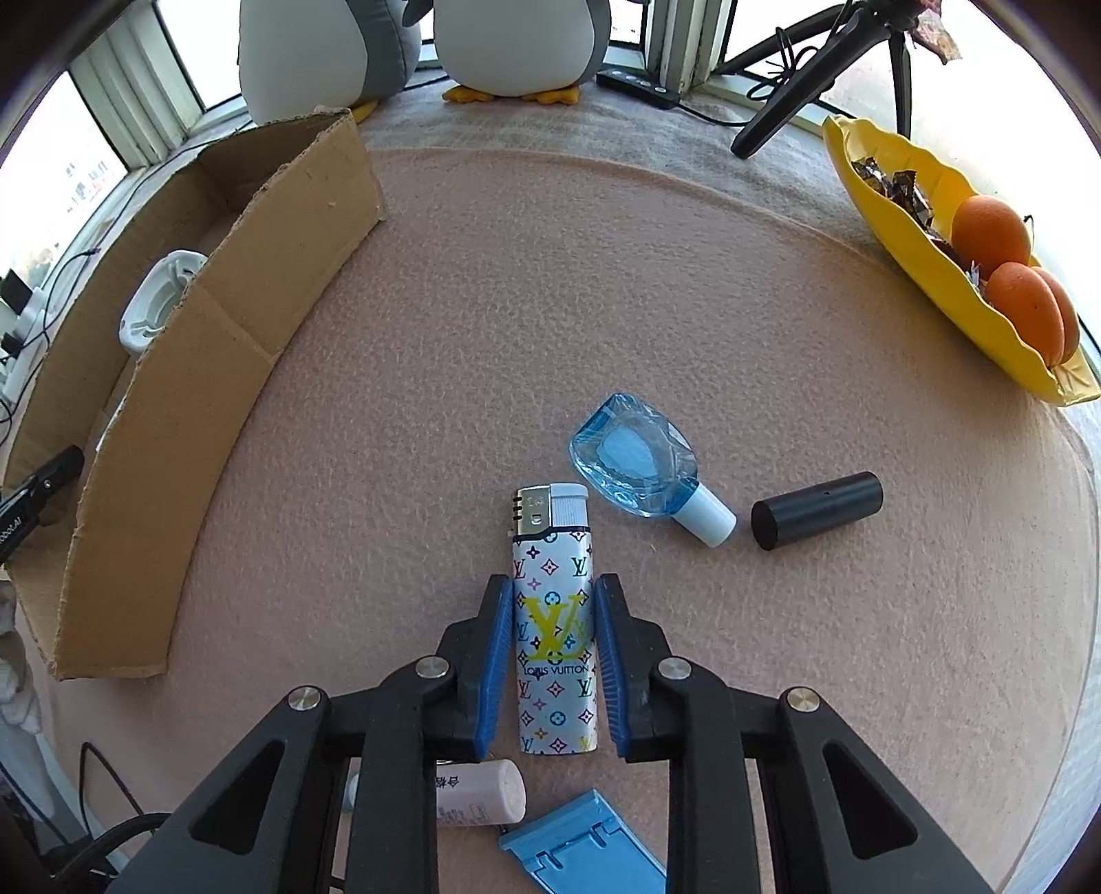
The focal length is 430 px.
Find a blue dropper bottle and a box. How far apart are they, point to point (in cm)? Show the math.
Blue dropper bottle: pixel (628, 451), depth ≈ 12.3 cm
Box: pixel (276, 203), depth ≈ 10.6 cm
Gap across the image ≈ 15.4 cm
Depth gap = 12.3 - 10.6 = 1.7 cm
Total distance = √(gap across the image² + depth gap²) = √(15.4² + 1.7²) = 15.5 cm
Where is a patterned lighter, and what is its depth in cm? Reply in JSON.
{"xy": [552, 544], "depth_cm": 11.7}
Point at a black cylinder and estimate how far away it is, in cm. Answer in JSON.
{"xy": [793, 516], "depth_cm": 11.8}
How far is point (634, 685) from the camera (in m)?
0.075
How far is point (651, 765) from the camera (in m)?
0.111
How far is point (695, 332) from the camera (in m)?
0.154
